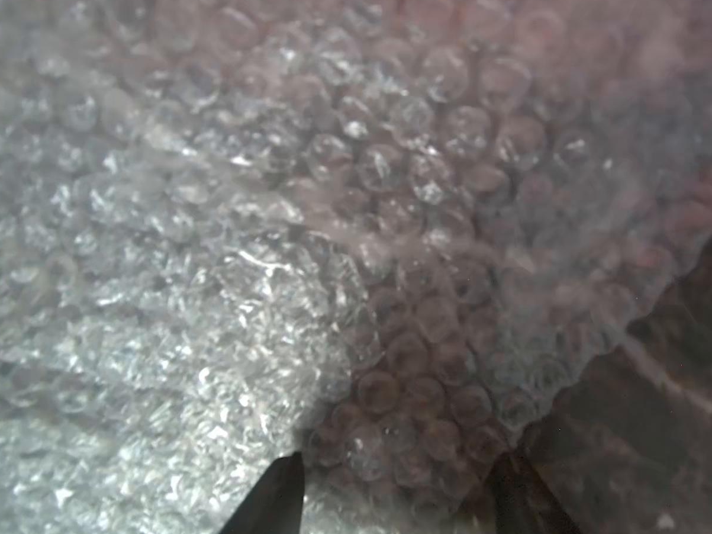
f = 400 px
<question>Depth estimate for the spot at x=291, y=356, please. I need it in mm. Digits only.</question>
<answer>98</answer>
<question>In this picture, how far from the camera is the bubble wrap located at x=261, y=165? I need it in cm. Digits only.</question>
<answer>9.1</answer>
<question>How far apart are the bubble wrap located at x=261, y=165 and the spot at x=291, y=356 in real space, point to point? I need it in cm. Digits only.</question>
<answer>4.2</answer>
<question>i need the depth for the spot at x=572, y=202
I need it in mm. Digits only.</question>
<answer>81</answer>
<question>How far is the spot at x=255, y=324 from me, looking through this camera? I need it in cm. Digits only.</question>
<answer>9.8</answer>
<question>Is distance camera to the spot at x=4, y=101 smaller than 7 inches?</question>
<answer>Yep.</answer>
